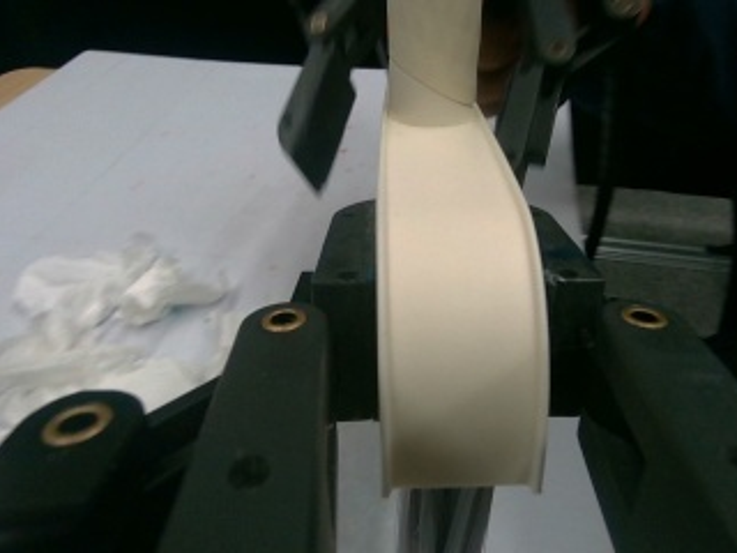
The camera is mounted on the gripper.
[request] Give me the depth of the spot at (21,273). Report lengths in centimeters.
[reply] roughly 31 centimeters
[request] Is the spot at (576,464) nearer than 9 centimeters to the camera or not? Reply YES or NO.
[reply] NO
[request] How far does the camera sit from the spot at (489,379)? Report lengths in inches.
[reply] roughly 3 inches
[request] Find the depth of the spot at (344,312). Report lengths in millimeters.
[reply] roughly 83 millimeters
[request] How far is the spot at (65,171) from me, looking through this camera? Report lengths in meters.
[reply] roughly 0.39 meters
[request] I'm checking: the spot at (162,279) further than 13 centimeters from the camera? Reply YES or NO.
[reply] YES
